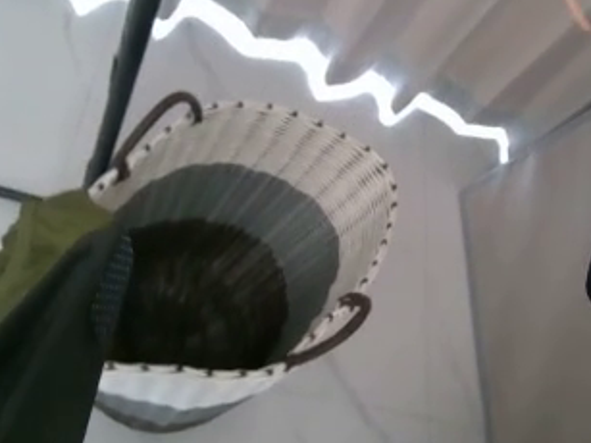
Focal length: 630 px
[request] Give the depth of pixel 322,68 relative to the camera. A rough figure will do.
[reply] The camera's distance to pixel 322,68 comes out to 1.5 m.
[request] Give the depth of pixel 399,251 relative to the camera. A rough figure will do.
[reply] The camera's distance to pixel 399,251 comes out to 1.4 m.
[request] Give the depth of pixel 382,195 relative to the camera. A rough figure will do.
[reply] The camera's distance to pixel 382,195 comes out to 0.9 m.
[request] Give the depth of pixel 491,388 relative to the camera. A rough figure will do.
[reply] The camera's distance to pixel 491,388 comes out to 1.3 m.
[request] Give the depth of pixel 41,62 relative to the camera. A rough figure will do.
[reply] The camera's distance to pixel 41,62 comes out to 1.3 m.
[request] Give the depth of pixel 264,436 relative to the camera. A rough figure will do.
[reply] The camera's distance to pixel 264,436 comes out to 1.1 m.
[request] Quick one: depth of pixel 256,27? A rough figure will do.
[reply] The estimated depth of pixel 256,27 from the camera is 1.5 m.
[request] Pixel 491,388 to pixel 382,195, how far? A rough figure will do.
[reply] Going straight from pixel 491,388 to pixel 382,195 covers 0.7 m.
